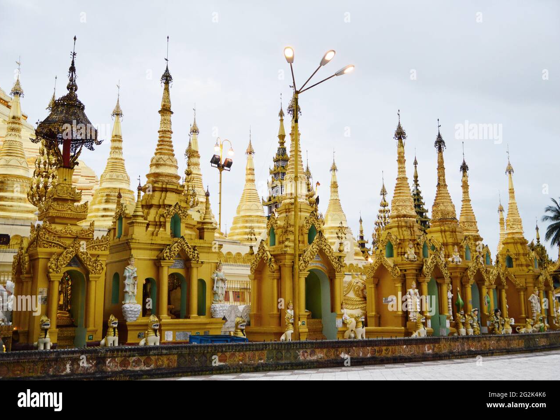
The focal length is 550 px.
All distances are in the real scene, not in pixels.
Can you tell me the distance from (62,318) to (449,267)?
2082cm

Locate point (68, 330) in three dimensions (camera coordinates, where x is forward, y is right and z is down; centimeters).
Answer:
(2006, -765, 438)

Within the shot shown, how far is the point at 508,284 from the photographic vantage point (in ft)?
125

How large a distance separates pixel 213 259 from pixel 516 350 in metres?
13.3

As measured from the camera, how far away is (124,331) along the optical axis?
69.0 ft

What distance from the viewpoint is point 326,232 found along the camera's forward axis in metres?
49.8

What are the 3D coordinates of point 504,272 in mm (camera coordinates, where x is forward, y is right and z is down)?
(36109, 14697, 4073)

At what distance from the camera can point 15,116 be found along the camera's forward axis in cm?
3649

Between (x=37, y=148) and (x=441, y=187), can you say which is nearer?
(x=441, y=187)

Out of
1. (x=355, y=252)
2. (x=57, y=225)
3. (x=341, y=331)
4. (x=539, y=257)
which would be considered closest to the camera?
(x=57, y=225)

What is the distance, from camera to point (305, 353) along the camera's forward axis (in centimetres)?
1642

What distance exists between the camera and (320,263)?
2471cm

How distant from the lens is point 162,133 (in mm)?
25643

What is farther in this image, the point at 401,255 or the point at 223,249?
the point at 223,249

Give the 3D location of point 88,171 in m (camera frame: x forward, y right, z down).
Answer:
(46.05, -15.91, -3.24)

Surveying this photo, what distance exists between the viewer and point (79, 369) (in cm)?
1285

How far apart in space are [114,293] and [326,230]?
2962 centimetres

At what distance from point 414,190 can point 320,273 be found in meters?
28.0

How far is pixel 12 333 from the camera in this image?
18.8m

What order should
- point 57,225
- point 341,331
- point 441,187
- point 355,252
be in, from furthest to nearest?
point 355,252 → point 441,187 → point 341,331 → point 57,225

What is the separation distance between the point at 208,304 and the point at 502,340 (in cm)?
1220

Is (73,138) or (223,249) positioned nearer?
(73,138)

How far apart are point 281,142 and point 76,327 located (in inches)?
567
